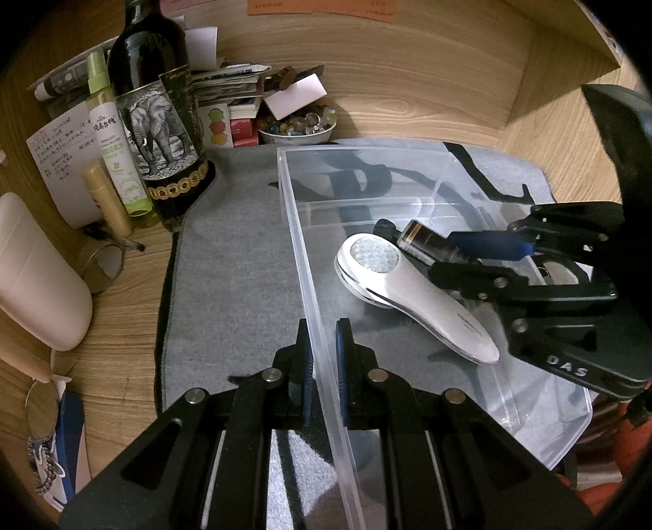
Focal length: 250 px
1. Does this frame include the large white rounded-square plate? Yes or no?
no
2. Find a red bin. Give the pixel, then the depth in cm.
The camera can't see the red bin from here.
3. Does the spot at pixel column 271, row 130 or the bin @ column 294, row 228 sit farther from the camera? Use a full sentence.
Of the spot at pixel column 271, row 130 and the bin @ column 294, row 228, the more distant from the viewpoint is the spot at pixel column 271, row 130.
